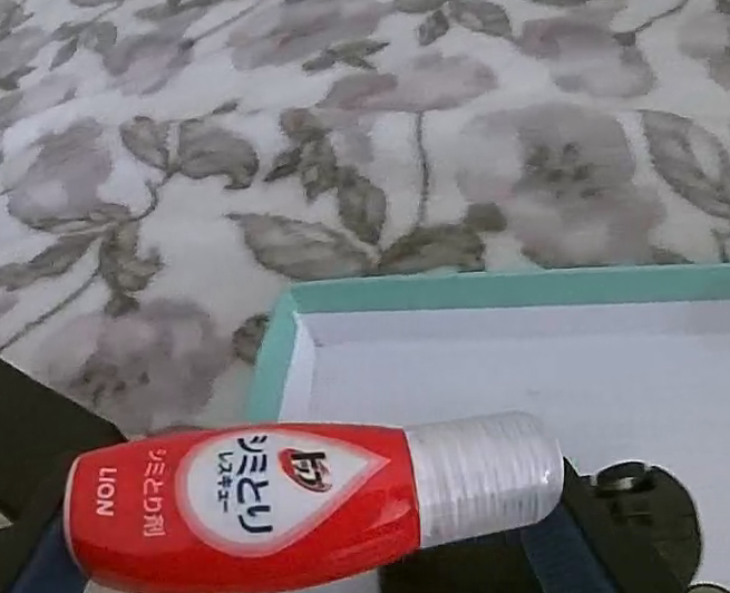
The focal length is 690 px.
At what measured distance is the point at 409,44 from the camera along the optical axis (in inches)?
11.20

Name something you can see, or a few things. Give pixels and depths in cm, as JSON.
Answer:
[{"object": "teal tray", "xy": [285, 313], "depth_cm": 18.8}, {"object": "red bottle", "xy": [252, 519], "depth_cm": 9.0}]

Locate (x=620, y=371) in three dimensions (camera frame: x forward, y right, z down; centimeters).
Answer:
(18.4, 7.2, 2.1)

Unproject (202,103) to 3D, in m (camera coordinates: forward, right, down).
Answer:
(0.290, -0.071, -0.086)

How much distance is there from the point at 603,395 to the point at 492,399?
0.104 feet

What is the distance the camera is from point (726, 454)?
0.541 feet

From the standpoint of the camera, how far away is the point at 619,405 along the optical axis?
0.18 meters

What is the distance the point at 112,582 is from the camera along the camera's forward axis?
0.297 feet

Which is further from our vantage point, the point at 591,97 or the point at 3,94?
the point at 3,94

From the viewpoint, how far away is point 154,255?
0.24 metres

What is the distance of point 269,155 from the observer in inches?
10.01

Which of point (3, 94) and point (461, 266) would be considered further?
point (3, 94)

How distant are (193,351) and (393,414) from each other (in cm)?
7.2

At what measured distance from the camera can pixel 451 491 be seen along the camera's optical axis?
3.72 inches

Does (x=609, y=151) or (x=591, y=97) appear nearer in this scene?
(x=609, y=151)

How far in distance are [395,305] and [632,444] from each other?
0.08 m

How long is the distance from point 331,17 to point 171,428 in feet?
0.68

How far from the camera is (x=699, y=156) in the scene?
0.705 ft
